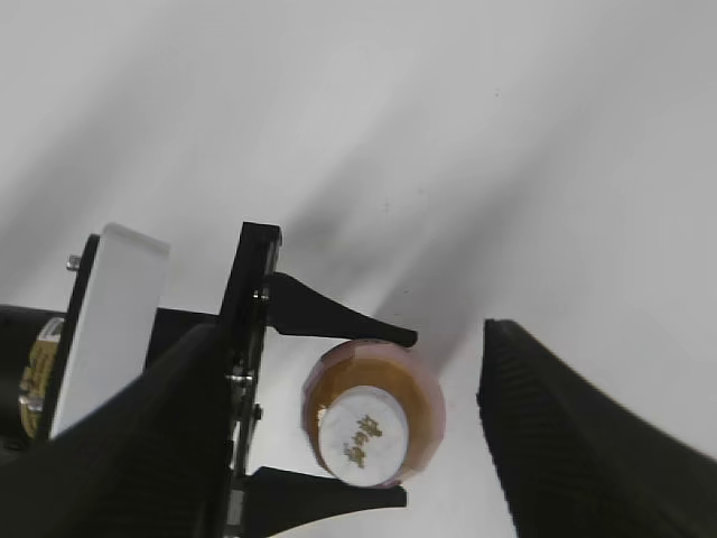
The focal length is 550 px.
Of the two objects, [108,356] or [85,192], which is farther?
[85,192]

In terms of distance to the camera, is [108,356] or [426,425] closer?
[108,356]

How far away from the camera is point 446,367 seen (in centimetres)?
39.7

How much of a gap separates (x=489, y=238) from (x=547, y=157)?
75 mm

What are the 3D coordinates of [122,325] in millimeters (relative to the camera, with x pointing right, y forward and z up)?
(-74, 173, -24)

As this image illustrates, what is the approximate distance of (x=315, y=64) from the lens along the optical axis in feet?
1.43

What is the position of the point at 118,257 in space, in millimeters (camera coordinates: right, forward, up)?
(-78, 178, -3)

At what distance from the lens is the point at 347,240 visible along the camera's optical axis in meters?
0.42

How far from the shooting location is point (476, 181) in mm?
414

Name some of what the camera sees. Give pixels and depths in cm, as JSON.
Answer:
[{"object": "cap", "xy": [363, 433], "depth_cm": 18.1}]

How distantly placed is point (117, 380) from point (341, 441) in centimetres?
7.3

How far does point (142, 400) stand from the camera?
8.6cm

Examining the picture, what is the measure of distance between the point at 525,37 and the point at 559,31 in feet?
0.08

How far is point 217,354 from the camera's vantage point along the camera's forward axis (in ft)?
0.37

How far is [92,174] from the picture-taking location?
0.44 m

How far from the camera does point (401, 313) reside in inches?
15.95

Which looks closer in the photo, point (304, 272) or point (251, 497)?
point (251, 497)

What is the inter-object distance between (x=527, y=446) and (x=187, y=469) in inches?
2.31
